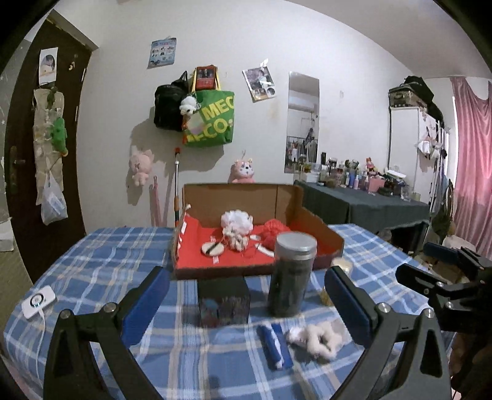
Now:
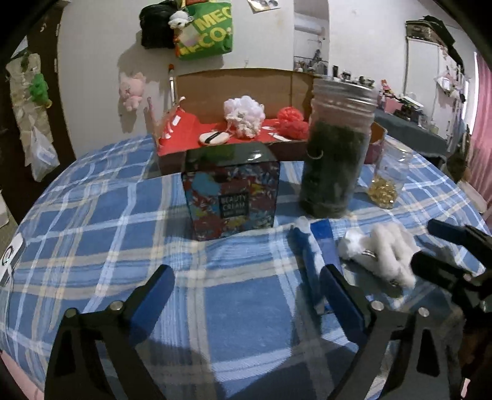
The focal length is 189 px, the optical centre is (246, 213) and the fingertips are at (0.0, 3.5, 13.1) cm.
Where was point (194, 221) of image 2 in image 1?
[202, 318]
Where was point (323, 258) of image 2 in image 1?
[279, 341]
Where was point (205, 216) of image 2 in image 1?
[208, 317]
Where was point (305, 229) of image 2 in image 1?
[269, 326]
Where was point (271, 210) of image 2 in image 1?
[246, 314]
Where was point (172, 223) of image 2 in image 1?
[186, 316]
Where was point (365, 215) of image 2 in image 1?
[311, 314]
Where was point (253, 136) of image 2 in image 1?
[241, 250]
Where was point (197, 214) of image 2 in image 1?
[204, 315]
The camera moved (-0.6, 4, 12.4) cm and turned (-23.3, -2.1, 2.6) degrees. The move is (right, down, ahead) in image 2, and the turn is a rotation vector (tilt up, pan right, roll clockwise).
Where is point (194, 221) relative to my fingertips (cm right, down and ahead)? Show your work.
In image 1: (202, 318)
Lens distortion: too large to triangulate
Estimated depth ~ 14.0 cm
Right of the camera = (x - centre x) * depth / focal length = (194 - 246) * 14.0 / 189 = -3.9 cm
Down from the camera = (y - centre y) * depth / focal length = (221 - 213) * 14.0 / 189 = 0.6 cm
Offset = (right, down, depth) - fingertips = (-3.9, 0.6, 14.0) - (0.0, 3.5, 13.1) = (-3.9, -2.9, 0.9) cm
Between the fingers? no
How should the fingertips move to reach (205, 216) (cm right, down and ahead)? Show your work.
In image 1: (208, 317)
Lens distortion: too large to triangulate
Estimated depth ~ 14.0 cm
Right of the camera = (x - centre x) * depth / focal length = (205 - 246) * 14.0 / 189 = -3.0 cm
Down from the camera = (y - centre y) * depth / focal length = (216 - 213) * 14.0 / 189 = 0.2 cm
Offset = (right, down, depth) - fingertips = (-3.0, 0.2, 14.0) - (0.0, 3.5, 13.1) = (-3.0, -3.3, 0.9) cm
Between the fingers? no
